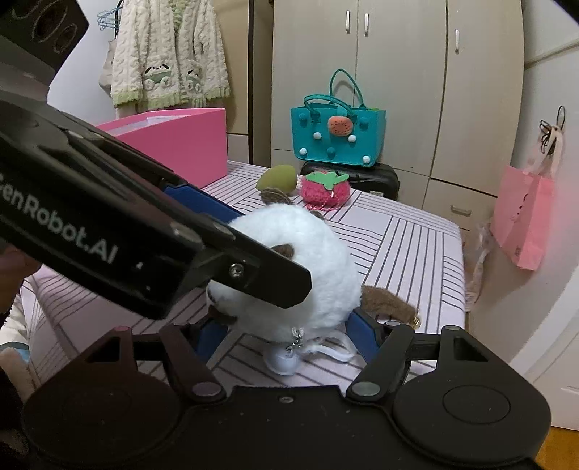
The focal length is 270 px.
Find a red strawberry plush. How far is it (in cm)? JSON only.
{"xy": [324, 191], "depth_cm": 31.1}
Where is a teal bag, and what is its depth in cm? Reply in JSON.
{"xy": [332, 131], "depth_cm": 79.0}
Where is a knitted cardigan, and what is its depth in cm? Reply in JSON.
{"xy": [169, 58], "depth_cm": 78.7}
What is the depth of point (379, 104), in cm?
85.9
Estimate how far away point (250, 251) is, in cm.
8.1
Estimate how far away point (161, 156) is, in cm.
27.5
